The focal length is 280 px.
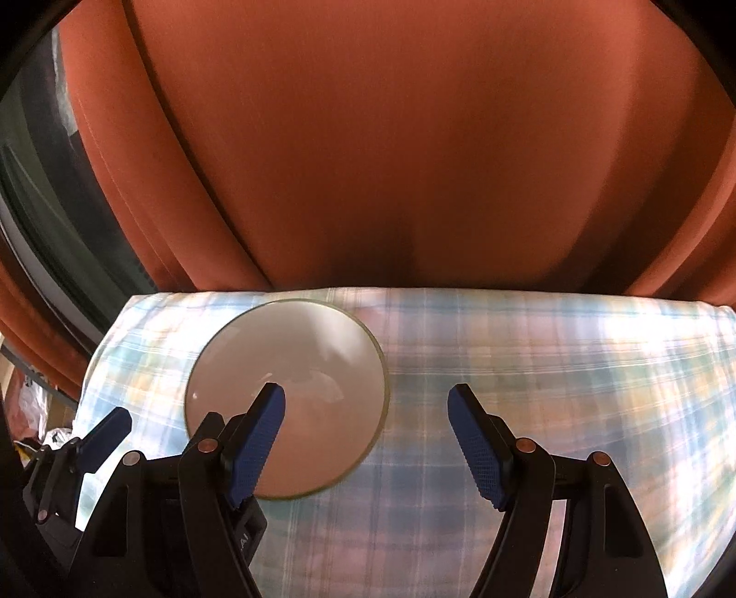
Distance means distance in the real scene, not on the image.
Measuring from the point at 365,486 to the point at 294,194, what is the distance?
21.5 cm

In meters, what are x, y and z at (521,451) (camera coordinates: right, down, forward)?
(0.046, 0.040, 0.069)

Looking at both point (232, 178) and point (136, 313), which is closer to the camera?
point (232, 178)

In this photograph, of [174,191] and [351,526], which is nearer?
[351,526]

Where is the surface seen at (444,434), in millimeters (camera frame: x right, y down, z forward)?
(55, 83, 184)

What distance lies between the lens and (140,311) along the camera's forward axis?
28.0 cm

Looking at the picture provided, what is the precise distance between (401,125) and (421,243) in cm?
10.8

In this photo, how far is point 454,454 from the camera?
0.570 ft

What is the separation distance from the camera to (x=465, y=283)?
27.3cm

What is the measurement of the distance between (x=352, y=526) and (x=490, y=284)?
24.9 centimetres

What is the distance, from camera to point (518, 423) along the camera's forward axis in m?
0.180

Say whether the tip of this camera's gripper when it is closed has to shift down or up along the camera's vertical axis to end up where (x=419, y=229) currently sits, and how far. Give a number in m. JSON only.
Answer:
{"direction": "up", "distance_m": 0.109}

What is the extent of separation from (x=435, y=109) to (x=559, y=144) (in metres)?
0.095

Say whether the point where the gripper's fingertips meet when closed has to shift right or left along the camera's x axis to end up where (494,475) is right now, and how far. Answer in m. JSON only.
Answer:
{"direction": "right", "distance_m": 0.036}

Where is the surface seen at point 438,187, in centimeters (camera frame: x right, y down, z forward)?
(5.3, -9.5, 19.0)

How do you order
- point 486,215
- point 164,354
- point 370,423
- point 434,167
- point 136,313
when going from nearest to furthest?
point 370,423, point 434,167, point 486,215, point 164,354, point 136,313

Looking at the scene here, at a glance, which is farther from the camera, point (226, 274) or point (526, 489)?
point (226, 274)

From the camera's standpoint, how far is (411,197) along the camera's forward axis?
0.199 metres

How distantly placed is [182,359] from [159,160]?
0.605ft

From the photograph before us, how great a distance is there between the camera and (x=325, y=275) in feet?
0.905

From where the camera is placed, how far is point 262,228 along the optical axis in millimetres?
224

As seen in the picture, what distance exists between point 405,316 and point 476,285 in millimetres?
91

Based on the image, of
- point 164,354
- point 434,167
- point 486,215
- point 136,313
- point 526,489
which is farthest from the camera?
point 136,313

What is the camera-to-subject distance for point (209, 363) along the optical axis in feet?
0.533

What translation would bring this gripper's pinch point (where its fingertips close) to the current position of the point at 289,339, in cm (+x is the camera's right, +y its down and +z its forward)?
(-5.2, -2.2, 5.6)

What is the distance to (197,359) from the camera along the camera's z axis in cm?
15.9

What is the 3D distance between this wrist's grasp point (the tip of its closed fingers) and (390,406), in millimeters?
77
